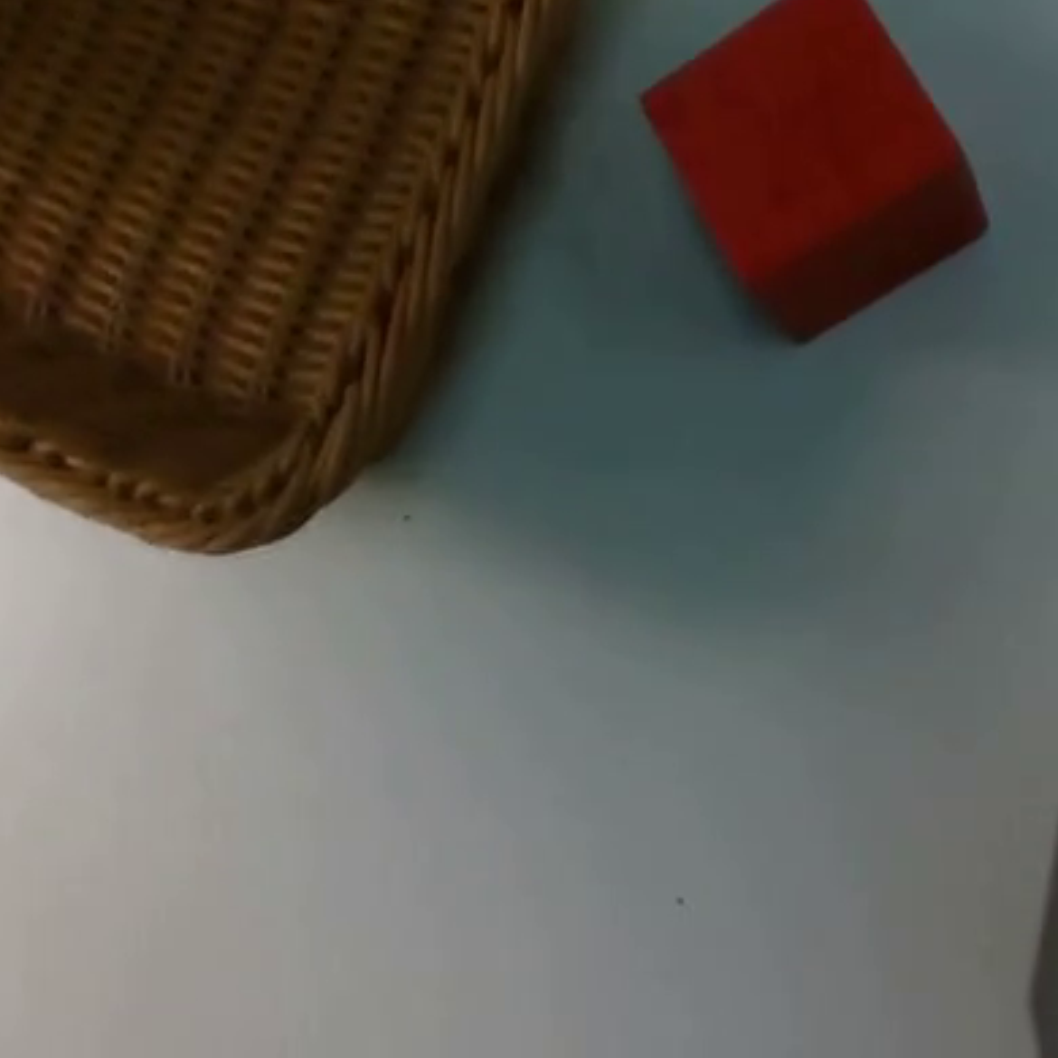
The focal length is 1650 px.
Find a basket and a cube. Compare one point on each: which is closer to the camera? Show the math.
Basket: pixel (104, 82), depth: about 44.8 cm
Cube: pixel (828, 177), depth: about 32.0 cm
Comparison: 32.0 < 44.8
Answer: cube
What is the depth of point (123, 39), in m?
0.449
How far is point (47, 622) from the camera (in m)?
0.434
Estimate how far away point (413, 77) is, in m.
0.411
